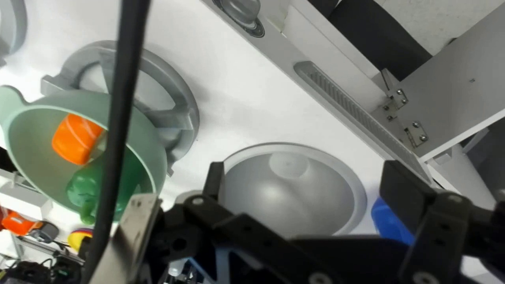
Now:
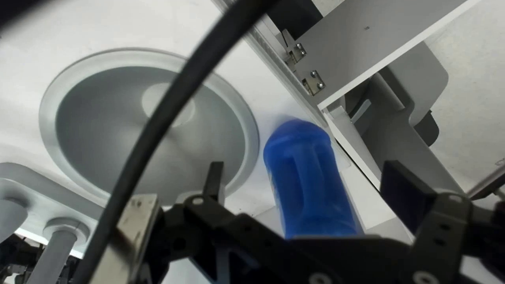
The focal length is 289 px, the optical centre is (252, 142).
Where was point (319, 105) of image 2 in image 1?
[422, 159]
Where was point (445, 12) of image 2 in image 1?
out of view
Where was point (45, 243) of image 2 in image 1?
hidden
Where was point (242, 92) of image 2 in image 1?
[352, 167]
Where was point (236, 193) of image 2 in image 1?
hidden
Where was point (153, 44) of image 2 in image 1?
[289, 139]
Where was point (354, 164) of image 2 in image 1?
hidden
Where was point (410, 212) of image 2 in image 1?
on the gripper
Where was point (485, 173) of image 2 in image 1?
out of view
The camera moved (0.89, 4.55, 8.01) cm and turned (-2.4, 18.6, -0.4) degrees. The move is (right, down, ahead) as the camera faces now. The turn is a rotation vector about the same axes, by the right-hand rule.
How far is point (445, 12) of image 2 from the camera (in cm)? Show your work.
Same point in image 1: out of view, so can't triangulate
Depth by eye ≈ 27.9 cm
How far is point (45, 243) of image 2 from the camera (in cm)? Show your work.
Same point in image 1: hidden, so can't triangulate
Depth by eye ≈ 26.6 cm
